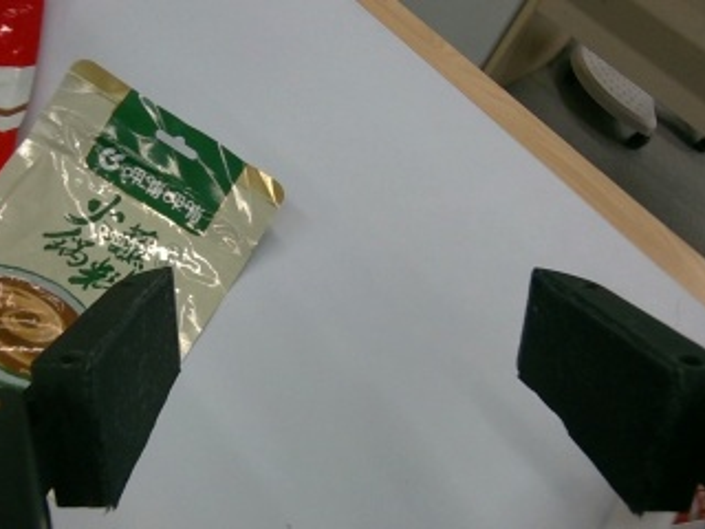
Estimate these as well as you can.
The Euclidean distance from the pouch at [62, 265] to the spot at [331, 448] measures 15.0 cm.
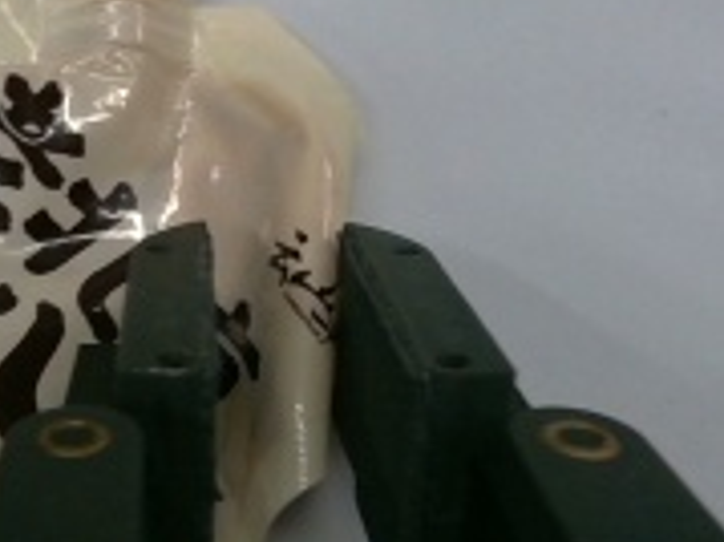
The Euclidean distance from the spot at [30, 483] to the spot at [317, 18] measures 9.3 cm.
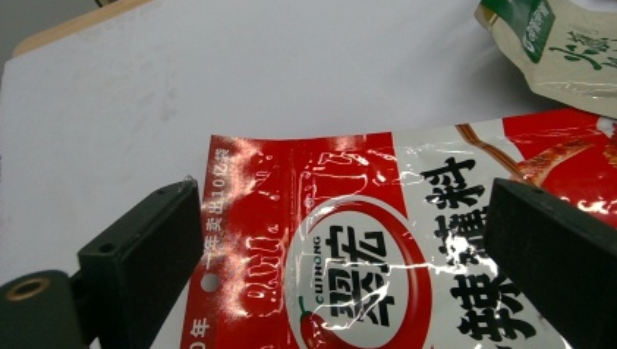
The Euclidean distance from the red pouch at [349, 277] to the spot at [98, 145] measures 19.7 cm.
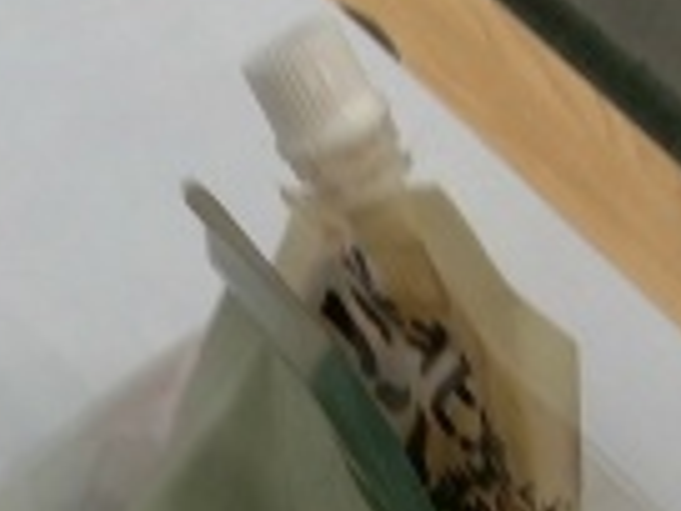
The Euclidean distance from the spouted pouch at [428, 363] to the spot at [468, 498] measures 2.6 cm.
